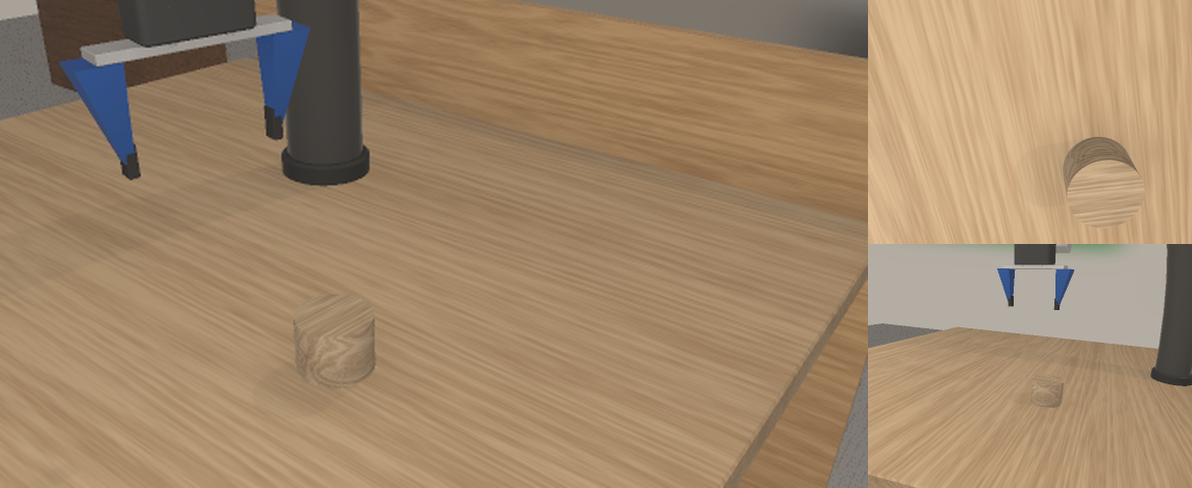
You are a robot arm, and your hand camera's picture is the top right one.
Q1. Please determine how far apart the spot at (1052,4) and the cylinder near (1102,183) are. Report lengths in metres. Answer in a sentence.
A1. Taking depth into account, the spot at (1052,4) and the cylinder near (1102,183) are 0.123 meters apart.

Q2. What's the distance from my viewpoint to the cylinder near (1102,183)? Report lengths in metres. Answer in a sentence.
A2. The distance between the lens and the cylinder near (1102,183) is 0.246 meters.

Q3. Guess how far the spot at (1052,4) is from the lens. Report lengths in metres. Answer in a sentence.
A3. Along the camera's viewing axis, the spot at (1052,4) is 0.245 meters out.

Q4. Camera-to-spot at (983,11) range? Report lengths in metres. Answer in a sentence.
A4. The spot at (983,11) is at a depth of 0.247 meters.

Q5. Check: the spot at (1068,189) nearer than 0.2 meters to camera? Reply YES or NO.
A5. NO.

